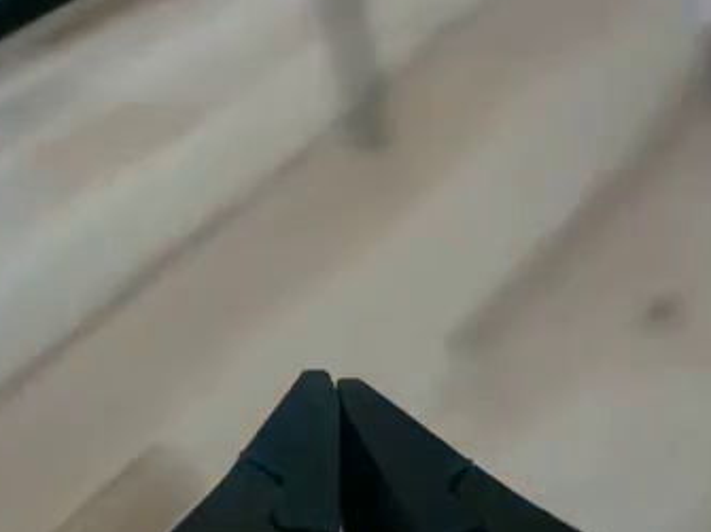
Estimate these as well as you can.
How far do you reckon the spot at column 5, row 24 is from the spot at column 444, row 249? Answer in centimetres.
20.7 cm

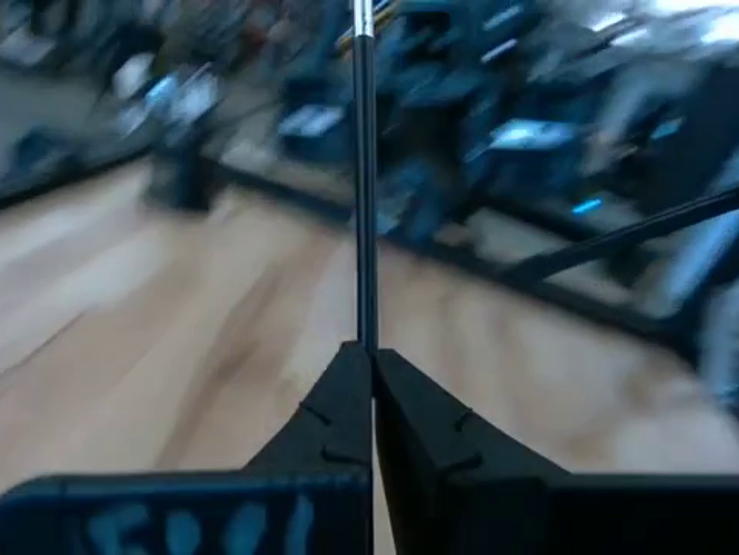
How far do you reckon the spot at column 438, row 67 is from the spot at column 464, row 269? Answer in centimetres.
35.3 cm

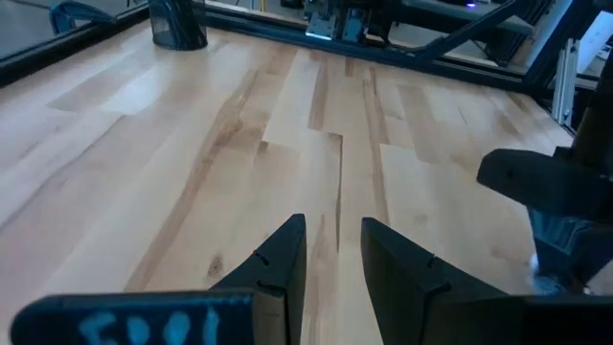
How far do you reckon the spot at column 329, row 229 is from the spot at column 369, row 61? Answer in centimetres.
42.0 cm

